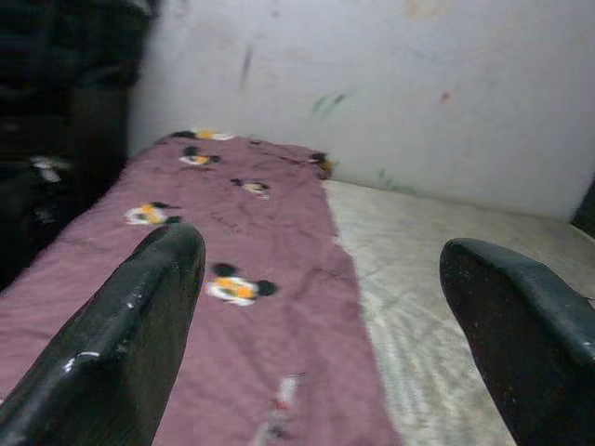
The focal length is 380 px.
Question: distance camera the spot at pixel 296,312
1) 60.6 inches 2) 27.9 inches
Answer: 2

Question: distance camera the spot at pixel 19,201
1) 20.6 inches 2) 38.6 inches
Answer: 2

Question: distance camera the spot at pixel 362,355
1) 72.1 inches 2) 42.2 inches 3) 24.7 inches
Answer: 3

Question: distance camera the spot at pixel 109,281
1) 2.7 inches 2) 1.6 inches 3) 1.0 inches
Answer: 1

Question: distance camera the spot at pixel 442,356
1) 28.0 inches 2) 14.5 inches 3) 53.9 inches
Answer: 1

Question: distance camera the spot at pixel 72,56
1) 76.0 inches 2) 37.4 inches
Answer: 2

